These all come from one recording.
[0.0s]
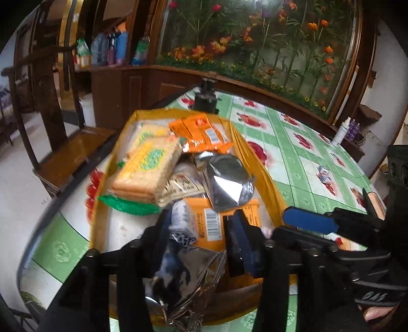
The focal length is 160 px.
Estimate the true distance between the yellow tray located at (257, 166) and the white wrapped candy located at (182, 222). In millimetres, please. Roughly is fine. roughly 146 mm
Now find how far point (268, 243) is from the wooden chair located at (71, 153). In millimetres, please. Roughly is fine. roughly 796 mm
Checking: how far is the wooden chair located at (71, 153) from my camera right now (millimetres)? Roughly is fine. roughly 533 mm
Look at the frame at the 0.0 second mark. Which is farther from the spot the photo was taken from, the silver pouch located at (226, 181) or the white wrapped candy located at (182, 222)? the silver pouch
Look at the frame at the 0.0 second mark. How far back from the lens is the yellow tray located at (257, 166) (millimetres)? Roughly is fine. roughly 212 mm
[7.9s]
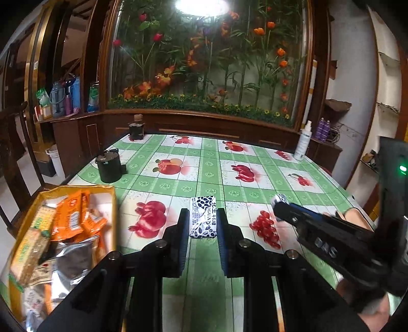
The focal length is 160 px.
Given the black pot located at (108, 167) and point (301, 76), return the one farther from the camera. point (301, 76)
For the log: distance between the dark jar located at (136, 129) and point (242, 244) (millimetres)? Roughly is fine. roughly 560 mm
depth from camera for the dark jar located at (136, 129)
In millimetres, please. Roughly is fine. roughly 529 mm
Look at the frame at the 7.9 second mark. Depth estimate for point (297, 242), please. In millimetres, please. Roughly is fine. roughly 231 mm
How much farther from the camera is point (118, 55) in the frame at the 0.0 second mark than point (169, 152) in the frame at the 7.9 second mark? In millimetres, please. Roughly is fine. 530 mm
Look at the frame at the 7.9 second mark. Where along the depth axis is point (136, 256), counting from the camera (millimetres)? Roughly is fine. roughly 68 mm
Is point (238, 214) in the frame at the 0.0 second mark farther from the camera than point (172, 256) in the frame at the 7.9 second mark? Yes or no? yes
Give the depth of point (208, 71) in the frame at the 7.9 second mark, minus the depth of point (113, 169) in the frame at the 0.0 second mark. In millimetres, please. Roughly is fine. 915 mm
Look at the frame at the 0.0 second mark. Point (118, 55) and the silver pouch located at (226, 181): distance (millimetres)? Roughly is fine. roughly 1605 mm
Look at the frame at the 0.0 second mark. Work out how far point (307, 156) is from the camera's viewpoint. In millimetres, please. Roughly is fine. roughly 376 mm
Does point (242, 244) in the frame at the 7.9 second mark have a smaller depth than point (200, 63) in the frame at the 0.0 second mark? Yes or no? yes
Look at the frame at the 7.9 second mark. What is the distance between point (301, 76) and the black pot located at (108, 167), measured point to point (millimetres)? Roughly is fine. roughly 1603 mm
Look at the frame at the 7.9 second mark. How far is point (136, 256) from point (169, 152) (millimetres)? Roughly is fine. roughly 432 mm
